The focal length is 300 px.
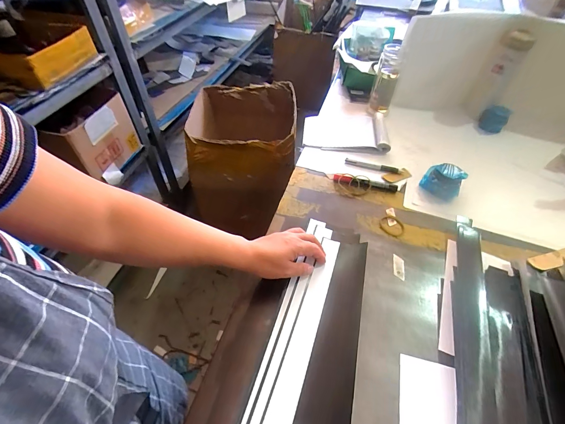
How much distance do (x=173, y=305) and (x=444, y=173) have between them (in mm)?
1117

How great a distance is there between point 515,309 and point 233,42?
1493mm

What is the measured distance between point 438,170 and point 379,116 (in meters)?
0.270

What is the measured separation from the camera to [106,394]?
231 mm

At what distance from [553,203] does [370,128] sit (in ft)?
1.412

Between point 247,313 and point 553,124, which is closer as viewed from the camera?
point 247,313

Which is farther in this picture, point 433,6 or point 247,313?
point 433,6

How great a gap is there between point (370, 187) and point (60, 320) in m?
0.593

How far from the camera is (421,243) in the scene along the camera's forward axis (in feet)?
1.849

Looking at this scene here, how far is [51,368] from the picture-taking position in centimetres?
18.4

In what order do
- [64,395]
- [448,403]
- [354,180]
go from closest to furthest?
[64,395] → [448,403] → [354,180]

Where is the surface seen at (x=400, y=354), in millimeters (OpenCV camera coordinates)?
(170, 207, 436)

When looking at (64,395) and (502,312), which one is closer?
(64,395)

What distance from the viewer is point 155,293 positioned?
125.9 centimetres

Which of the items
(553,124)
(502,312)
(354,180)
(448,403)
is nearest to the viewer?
(448,403)

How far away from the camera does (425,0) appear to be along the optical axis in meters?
1.489

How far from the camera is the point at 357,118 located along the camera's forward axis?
0.864 meters

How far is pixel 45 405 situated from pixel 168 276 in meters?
1.168

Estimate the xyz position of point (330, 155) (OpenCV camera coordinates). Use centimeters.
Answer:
(12.1, -14.2, 75.1)

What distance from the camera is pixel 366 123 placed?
83.0cm

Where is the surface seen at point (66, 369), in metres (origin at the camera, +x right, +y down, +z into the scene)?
(-0.136, 0.100, 0.190)

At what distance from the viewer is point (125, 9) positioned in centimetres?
118.9

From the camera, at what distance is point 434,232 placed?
578mm
